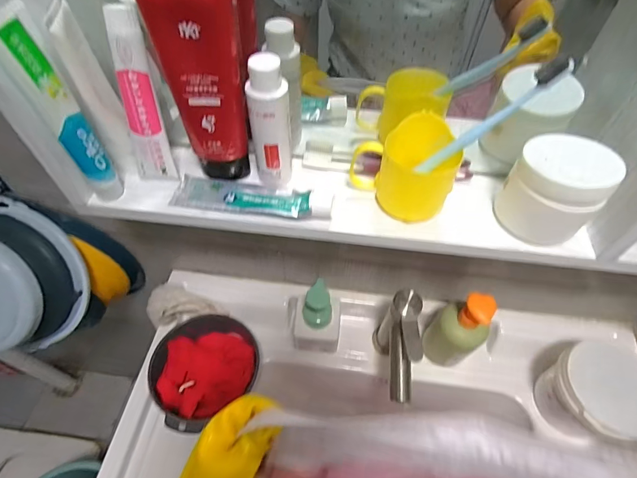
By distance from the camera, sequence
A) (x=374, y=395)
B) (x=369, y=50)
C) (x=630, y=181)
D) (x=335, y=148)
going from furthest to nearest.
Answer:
(x=369, y=50)
(x=374, y=395)
(x=335, y=148)
(x=630, y=181)

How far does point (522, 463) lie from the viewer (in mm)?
299

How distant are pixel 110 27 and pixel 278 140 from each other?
6.52 inches

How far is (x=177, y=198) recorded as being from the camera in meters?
0.391

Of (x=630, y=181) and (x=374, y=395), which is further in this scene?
(x=374, y=395)

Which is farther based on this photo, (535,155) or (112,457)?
(112,457)

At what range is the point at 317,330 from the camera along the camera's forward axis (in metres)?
0.605

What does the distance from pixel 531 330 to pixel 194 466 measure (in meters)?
0.584

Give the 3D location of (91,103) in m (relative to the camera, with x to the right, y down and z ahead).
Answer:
(-0.206, -0.123, 0.338)

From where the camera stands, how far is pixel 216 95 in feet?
1.075

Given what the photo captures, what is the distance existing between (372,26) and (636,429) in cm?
77.2

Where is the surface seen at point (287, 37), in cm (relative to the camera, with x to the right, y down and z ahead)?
(-3.0, -19.0, 35.1)

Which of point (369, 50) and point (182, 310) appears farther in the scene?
point (369, 50)

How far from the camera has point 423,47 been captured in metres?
0.768

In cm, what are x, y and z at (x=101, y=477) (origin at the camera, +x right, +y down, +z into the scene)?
(-30.2, 33.3, 51.9)

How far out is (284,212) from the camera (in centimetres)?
36.2

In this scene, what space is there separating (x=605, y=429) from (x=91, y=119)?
0.704 m

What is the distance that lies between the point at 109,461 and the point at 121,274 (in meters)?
0.303

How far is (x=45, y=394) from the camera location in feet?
4.457

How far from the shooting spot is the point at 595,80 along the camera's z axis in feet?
1.249

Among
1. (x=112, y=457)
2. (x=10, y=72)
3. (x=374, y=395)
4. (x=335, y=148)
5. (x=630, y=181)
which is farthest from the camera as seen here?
(x=374, y=395)

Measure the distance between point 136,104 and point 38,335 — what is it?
17.16 inches

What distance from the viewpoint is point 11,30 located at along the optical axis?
263mm
